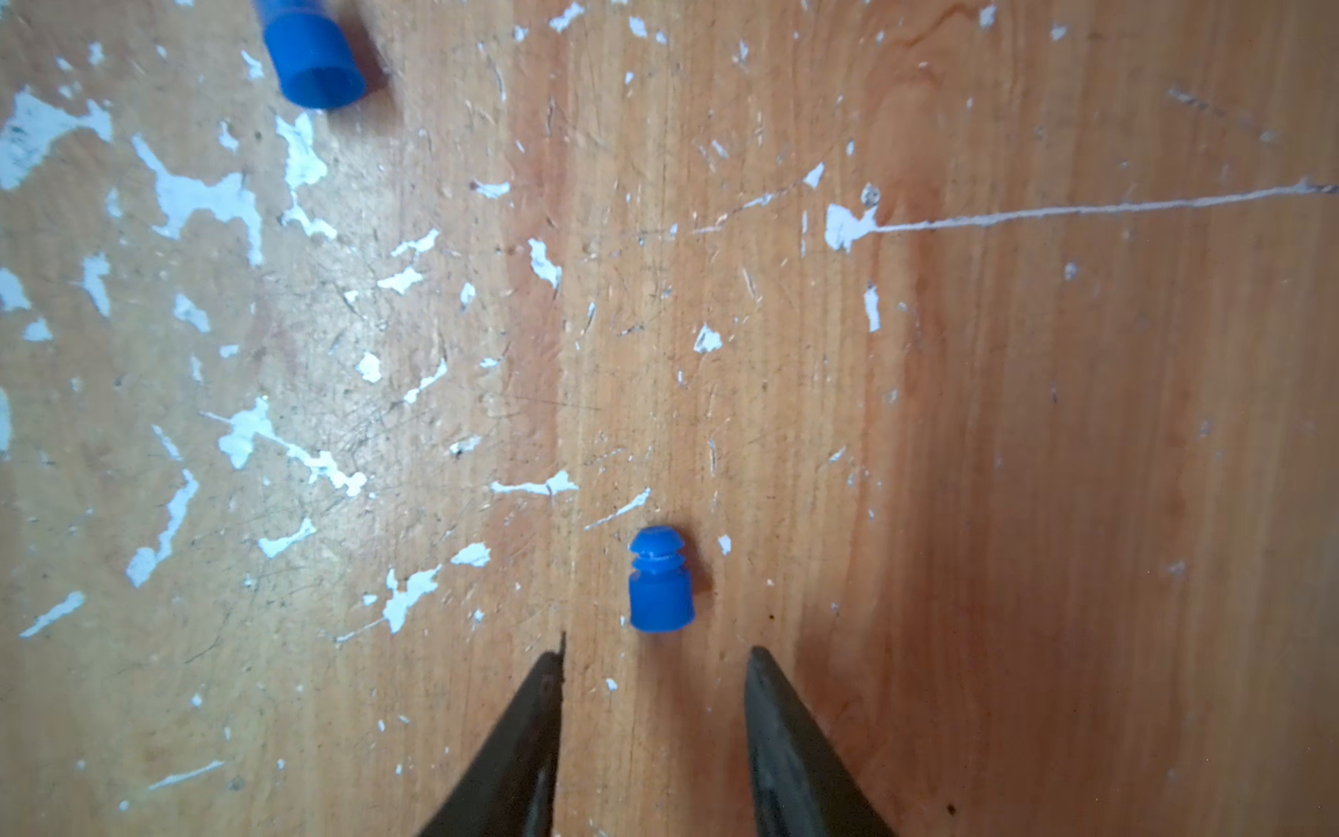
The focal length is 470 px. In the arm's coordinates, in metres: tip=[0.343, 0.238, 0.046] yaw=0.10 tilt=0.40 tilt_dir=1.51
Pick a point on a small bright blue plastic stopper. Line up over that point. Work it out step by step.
Small bright blue plastic stopper: at (660, 579)
Spot straight below the gripper: (652, 623)
Gap right in the image ≈ 0.002 m
Gap up in the image ≈ 0.010 m
Image right, in the arm's axes = (cos(yaw), sin(yaw)) = (cos(0.10), sin(0.10)) = (0.995, 0.100)
Image up, in the arm's axes = (-sin(yaw), cos(yaw)) = (-0.100, 0.995)
Move = gap right × image right + gap up × image up = 0.002 × (0.995, 0.100) + 0.010 × (-0.100, 0.995) = (0.001, 0.010) m
New position = tip + move = (0.343, 0.238) + (0.001, 0.010) = (0.344, 0.248) m
Distance to move = √(0.001² + 0.010²) = 0.010 m
Already lined up (within 0.02 m)? 0.010 < 0.02, so yes
